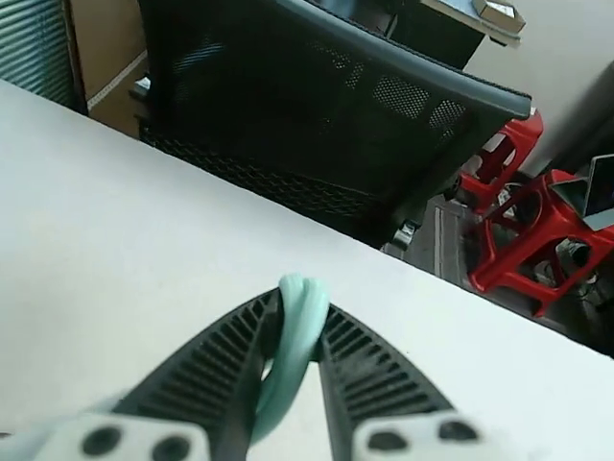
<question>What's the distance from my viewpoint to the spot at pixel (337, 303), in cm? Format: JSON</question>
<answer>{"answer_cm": 41.7}</answer>
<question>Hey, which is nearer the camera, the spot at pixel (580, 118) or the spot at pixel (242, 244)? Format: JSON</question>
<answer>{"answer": "spot at pixel (242, 244)"}</answer>
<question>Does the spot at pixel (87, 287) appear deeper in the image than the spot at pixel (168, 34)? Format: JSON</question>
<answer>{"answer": false}</answer>
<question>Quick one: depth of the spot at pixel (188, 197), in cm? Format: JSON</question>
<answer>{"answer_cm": 42.8}</answer>
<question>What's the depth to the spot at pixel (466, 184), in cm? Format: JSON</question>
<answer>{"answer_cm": 194.0}</answer>
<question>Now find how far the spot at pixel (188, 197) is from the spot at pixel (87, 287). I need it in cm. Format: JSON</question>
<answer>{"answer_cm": 13.2}</answer>
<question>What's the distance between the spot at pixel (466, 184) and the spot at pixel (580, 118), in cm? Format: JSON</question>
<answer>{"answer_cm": 54.9}</answer>
